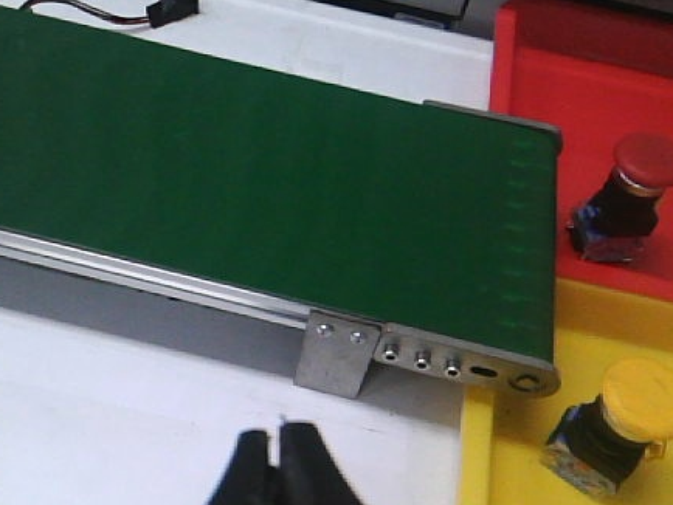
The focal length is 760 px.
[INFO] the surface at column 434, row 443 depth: 386 mm
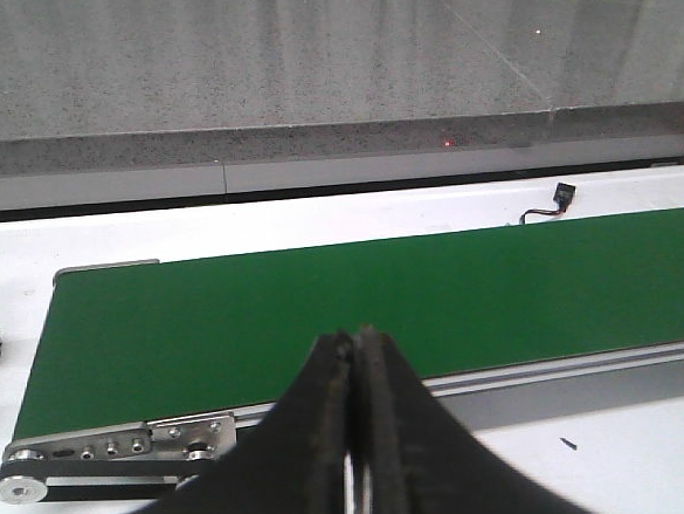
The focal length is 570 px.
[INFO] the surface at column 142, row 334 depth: 411 mm
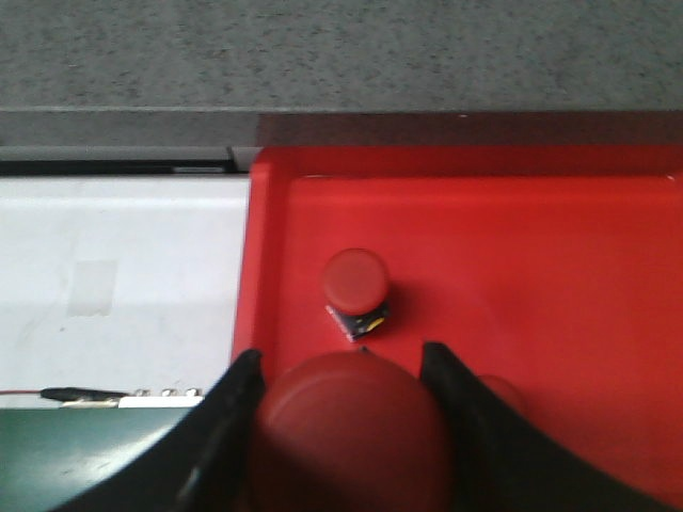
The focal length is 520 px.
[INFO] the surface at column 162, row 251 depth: 383 mm
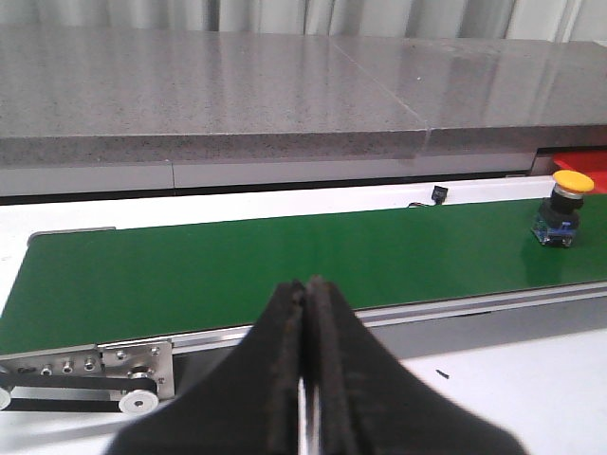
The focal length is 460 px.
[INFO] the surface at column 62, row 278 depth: 404 mm
